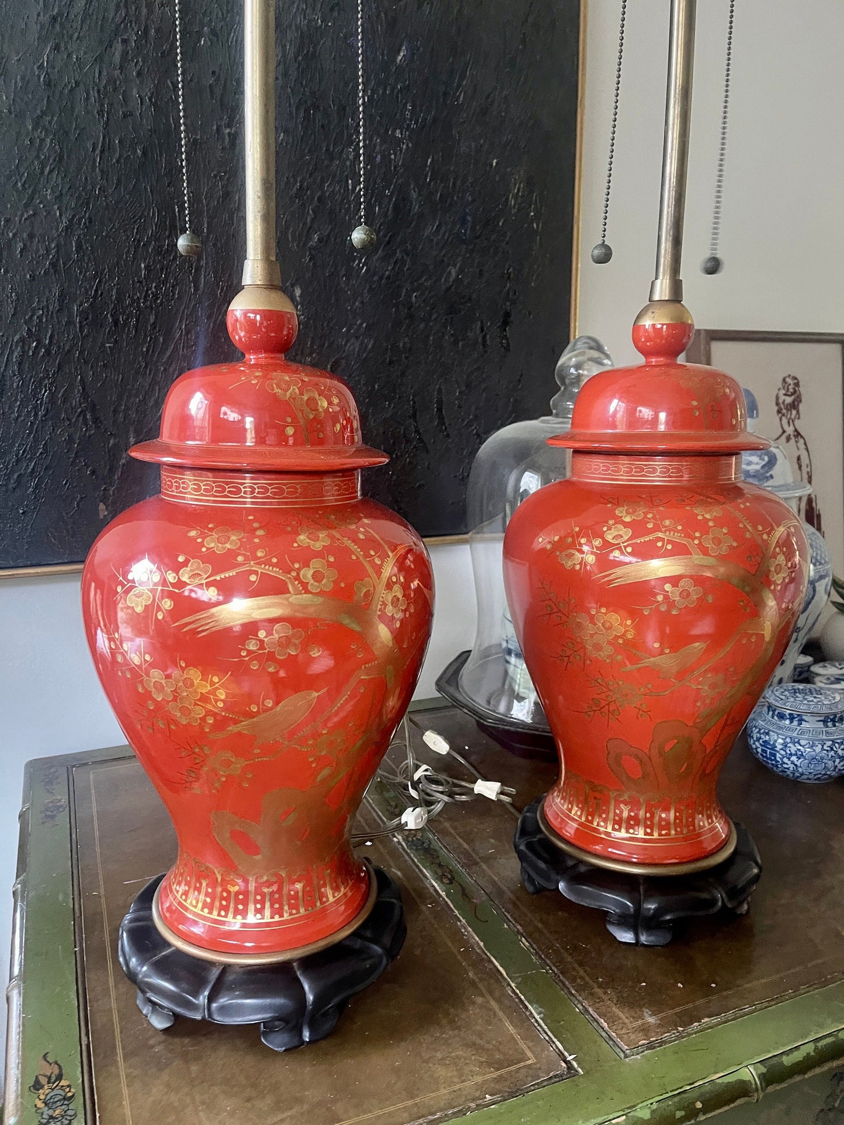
When the brass base ring at (267, 956) and the glass cloche dome are compared by camera distance, the farther is the glass cloche dome.
The camera is separated from point (107, 448) by 37 inches.
The red ginger jar lamp at (653, 603) and the blue and white porcelain jar at (818, 551) differ in depth, and the closer of them is the red ginger jar lamp.
The depth of the red jar lid at (260, 405) is 25 inches.
The distance from the camera to point (514, 793) comes out to 36 inches.
